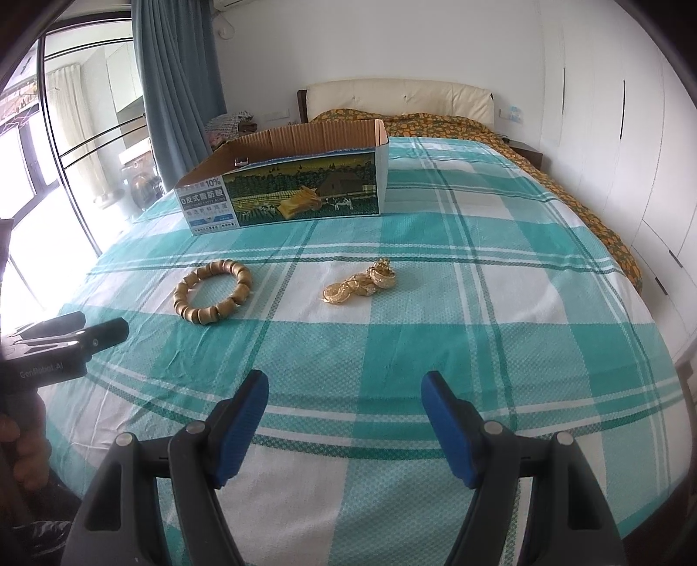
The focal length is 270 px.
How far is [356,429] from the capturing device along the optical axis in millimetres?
142

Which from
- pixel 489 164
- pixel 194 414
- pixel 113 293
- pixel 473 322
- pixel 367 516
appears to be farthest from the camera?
pixel 489 164

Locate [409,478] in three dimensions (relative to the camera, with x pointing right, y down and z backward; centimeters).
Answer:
(3.5, 9.4, -11.7)

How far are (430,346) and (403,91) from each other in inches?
92.91

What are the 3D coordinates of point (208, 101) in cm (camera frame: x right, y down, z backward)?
(-128.1, -190.2, -177.5)

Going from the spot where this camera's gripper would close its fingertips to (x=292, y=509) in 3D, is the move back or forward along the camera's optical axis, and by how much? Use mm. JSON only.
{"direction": "back", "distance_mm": 20}

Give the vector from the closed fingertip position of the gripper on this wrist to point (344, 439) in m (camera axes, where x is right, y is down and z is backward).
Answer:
(0.000, 0.042, -0.009)

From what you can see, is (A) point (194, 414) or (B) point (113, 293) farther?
(B) point (113, 293)

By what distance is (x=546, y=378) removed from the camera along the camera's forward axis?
0.463 feet

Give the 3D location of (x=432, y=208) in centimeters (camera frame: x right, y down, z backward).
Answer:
(11.4, -11.9, -31.4)

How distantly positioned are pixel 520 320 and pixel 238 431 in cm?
20.5

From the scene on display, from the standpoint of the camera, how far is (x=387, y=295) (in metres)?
0.216

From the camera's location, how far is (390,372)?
0.546 ft

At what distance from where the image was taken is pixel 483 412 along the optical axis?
136 millimetres

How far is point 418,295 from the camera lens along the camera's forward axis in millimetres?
211

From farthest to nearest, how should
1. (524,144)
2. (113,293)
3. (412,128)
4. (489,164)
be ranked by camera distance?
(524,144) > (412,128) > (489,164) > (113,293)

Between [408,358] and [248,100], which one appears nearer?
[408,358]

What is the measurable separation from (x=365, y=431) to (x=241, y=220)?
11.74 inches

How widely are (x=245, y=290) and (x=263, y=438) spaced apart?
0.130 metres

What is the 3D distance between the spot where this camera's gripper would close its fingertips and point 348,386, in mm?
38

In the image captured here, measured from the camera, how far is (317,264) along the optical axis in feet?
0.837

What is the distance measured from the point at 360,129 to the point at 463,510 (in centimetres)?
50.1

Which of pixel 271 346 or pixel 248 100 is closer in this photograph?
pixel 271 346

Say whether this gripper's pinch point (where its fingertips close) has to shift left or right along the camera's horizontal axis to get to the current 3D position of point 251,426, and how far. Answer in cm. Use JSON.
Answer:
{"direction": "left", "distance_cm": 3.5}

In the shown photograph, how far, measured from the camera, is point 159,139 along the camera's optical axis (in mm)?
1222

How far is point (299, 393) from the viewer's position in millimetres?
162

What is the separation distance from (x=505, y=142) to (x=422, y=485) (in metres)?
2.710
